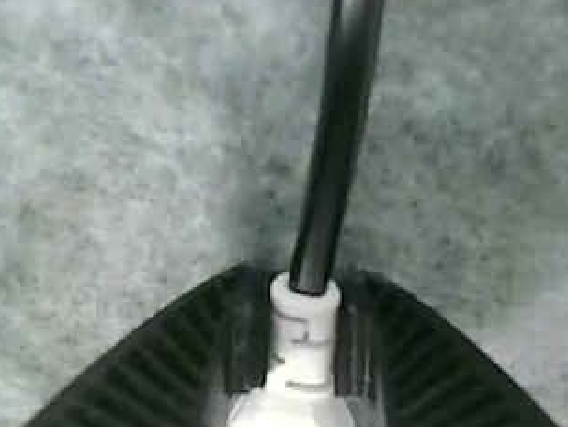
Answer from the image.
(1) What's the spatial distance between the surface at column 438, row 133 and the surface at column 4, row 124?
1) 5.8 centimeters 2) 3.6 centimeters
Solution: 1
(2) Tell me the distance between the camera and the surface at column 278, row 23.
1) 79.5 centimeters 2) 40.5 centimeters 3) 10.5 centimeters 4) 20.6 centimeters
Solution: 3
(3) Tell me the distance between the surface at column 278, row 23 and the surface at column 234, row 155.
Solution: 2.0 centimeters.
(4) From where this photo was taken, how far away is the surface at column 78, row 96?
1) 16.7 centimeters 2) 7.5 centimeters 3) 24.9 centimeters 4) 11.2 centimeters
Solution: 4
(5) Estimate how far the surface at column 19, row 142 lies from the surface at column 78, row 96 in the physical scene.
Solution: 1.1 centimeters.
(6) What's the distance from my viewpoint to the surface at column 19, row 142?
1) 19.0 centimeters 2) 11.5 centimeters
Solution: 2
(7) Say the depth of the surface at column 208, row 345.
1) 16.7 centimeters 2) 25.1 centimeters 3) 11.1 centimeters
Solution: 3
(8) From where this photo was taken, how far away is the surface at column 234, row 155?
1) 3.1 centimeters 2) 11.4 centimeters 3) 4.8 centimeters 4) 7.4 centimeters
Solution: 2
